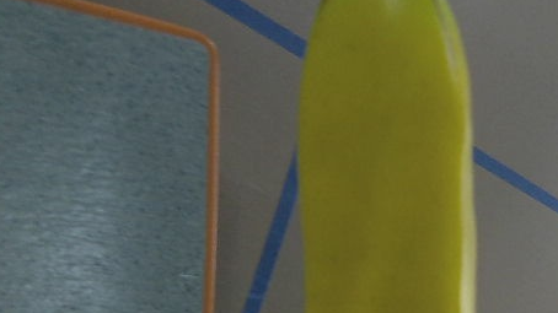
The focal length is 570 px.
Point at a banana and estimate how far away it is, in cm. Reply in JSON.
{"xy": [384, 127], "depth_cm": 11.4}
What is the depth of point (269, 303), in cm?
31.9
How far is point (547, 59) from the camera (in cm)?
43.3
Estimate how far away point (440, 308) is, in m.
0.12
